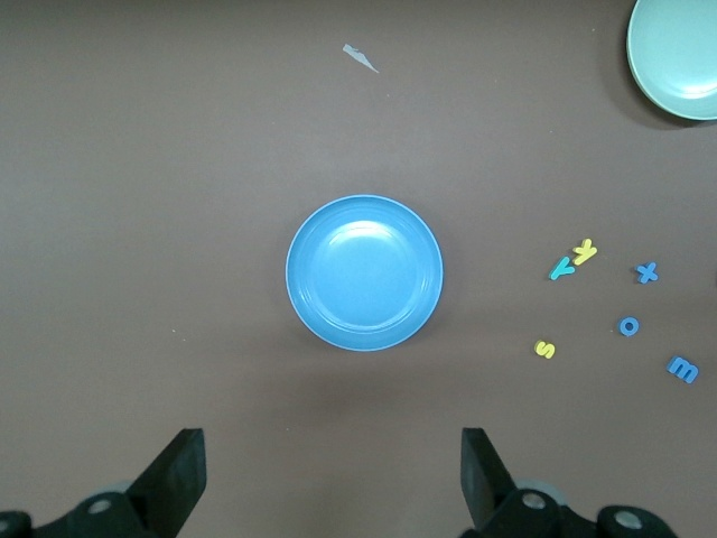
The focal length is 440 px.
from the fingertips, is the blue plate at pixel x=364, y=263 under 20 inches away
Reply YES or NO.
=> YES
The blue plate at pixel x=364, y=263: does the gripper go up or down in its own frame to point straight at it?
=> up
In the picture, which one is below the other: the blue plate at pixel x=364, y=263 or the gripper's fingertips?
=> the gripper's fingertips
